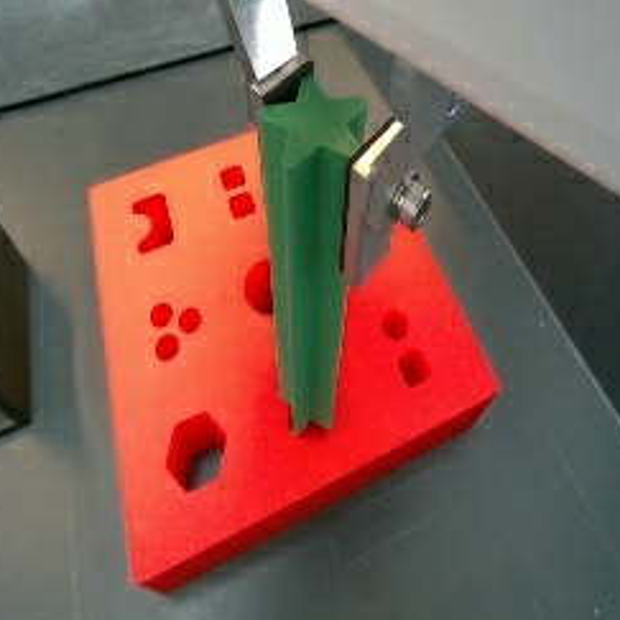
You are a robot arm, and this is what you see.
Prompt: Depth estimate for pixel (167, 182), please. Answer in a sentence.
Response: Seen from the camera, pixel (167, 182) lies at a depth of 31.3 cm.

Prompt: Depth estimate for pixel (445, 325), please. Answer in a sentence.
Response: Seen from the camera, pixel (445, 325) lies at a depth of 26.9 cm.

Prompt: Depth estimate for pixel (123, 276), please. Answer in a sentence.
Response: Seen from the camera, pixel (123, 276) lies at a depth of 27.6 cm.

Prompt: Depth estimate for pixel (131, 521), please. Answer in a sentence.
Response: Seen from the camera, pixel (131, 521) lies at a depth of 21.3 cm.

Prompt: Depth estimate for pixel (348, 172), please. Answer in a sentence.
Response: Seen from the camera, pixel (348, 172) lies at a depth of 11.1 cm.

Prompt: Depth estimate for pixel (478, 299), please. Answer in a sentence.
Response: Seen from the camera, pixel (478, 299) lies at a depth of 33.7 cm.

